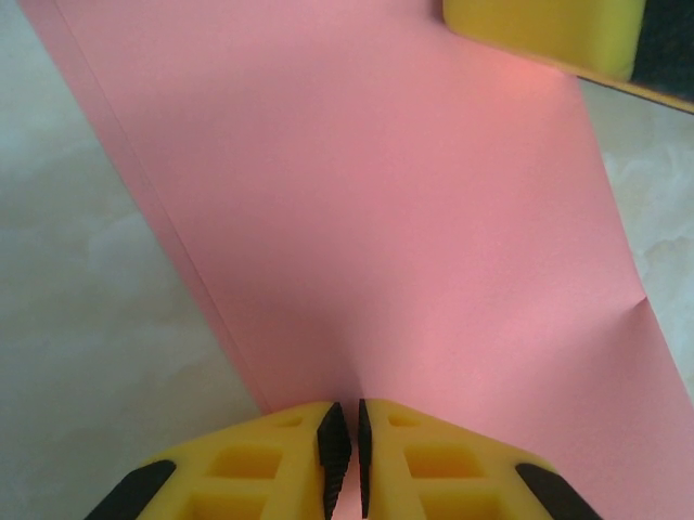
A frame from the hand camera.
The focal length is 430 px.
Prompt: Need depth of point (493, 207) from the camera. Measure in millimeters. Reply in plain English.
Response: From the lens, point (493, 207) is about 90 mm away.

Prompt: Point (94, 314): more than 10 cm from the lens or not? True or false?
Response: False.

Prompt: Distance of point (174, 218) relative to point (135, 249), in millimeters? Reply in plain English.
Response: The straight-line distance between point (135, 249) and point (174, 218) is 8 mm.

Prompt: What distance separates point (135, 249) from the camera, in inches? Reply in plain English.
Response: The estimated depth of point (135, 249) from the camera is 2.7 in.

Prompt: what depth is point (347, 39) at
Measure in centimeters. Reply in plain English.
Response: From the viewpoint of this photo, point (347, 39) is 7.4 cm away.

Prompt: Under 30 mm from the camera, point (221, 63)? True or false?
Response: False.

